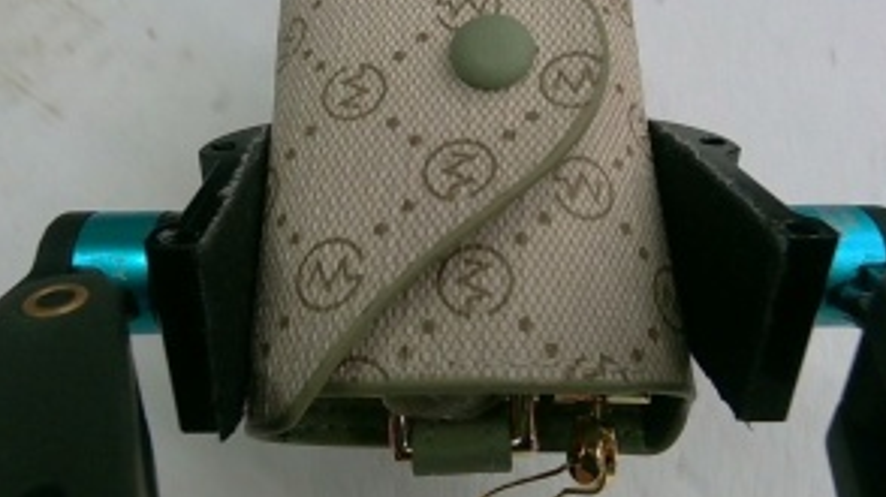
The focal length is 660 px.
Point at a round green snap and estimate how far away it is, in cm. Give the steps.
Pixel: (492, 46)
Edge pixels: (450, 52), (534, 52)
Apparent size = 534 - 450 = 84 px
Real size ≈ 1.1 cm
Distance = focal length · real size / apparent size = 660 · 1.1 / 84 = 8.6 cm
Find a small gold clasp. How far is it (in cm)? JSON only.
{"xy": [589, 465], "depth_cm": 8.4}
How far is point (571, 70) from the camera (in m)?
0.089
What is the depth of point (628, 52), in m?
0.095
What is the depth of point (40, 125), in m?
0.164
